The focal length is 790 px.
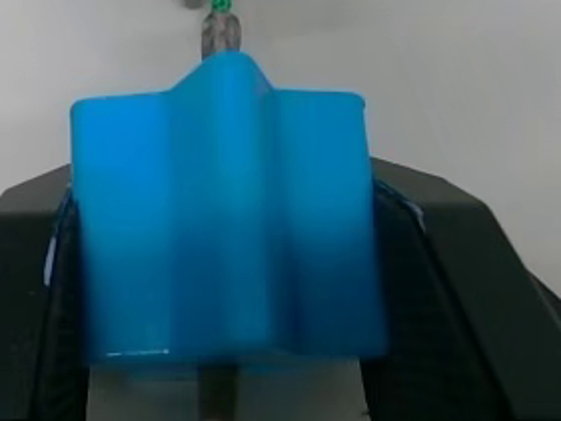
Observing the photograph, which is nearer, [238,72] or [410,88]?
[238,72]

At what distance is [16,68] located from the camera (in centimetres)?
10.5

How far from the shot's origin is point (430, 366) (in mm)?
73

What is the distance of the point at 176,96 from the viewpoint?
0.266 feet

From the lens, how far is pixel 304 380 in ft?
0.318

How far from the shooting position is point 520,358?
0.218 feet

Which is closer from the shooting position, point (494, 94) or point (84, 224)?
point (84, 224)

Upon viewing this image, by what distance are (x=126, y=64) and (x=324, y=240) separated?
44mm

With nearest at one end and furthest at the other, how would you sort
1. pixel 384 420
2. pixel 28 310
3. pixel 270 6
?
pixel 28 310 → pixel 384 420 → pixel 270 6

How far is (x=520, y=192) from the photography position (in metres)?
0.113

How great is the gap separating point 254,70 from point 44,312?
0.032m

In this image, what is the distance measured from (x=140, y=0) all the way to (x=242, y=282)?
0.185 feet

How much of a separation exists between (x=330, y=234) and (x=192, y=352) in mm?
19

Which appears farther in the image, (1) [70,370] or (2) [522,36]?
(2) [522,36]

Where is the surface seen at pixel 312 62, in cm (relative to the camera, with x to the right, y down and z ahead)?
(0.4, -2.1, 11.3)

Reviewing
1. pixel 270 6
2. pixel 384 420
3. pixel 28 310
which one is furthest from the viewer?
pixel 270 6

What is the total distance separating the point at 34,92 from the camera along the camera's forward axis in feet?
0.342

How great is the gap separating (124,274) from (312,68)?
48mm

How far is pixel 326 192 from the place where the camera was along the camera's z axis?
8.3 cm

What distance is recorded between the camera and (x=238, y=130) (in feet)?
0.248

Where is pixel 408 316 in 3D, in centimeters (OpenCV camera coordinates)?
(1.1, 1.0, 7.7)

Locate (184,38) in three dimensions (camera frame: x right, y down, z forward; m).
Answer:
(-0.014, -0.025, 0.111)

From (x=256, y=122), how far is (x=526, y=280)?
0.028 meters
